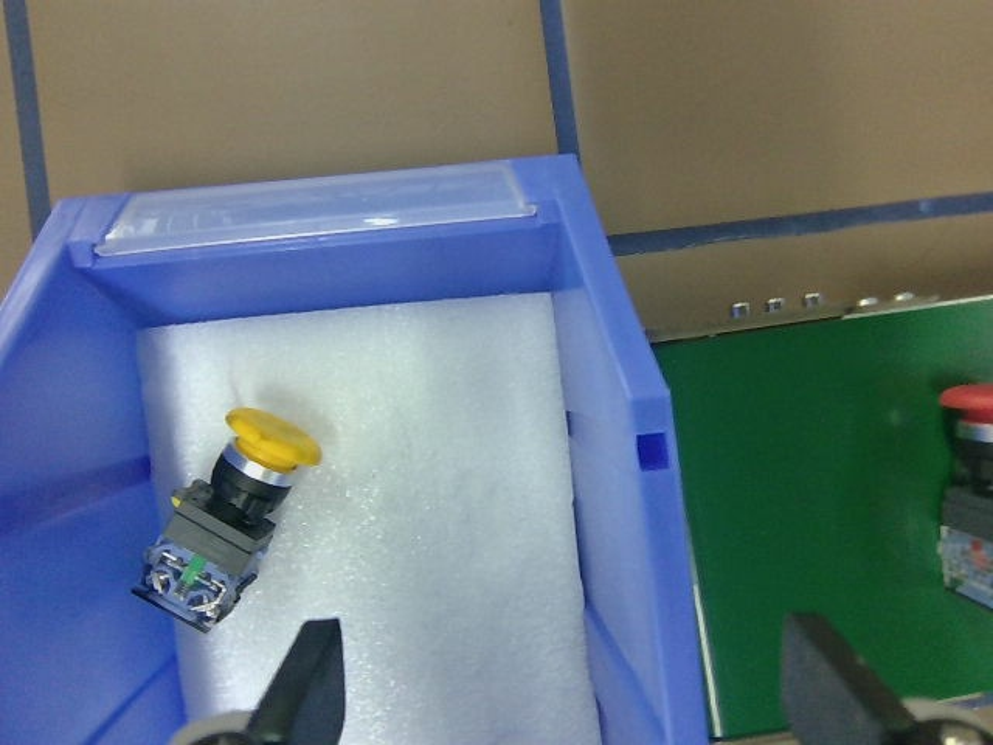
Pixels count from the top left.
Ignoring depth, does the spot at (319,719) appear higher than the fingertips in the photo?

no

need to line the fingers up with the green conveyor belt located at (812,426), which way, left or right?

right

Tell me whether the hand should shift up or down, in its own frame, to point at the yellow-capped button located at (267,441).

up

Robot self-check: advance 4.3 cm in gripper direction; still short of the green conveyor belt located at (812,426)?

yes

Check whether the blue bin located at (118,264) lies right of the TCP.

no

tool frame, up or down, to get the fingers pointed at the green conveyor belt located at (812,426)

up

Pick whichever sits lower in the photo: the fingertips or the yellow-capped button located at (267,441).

the fingertips

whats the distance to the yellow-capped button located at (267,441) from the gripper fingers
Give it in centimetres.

approx. 15 cm

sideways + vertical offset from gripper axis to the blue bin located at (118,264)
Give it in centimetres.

left 15 cm, then up 9 cm

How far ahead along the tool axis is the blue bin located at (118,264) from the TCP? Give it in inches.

approx. 4 in

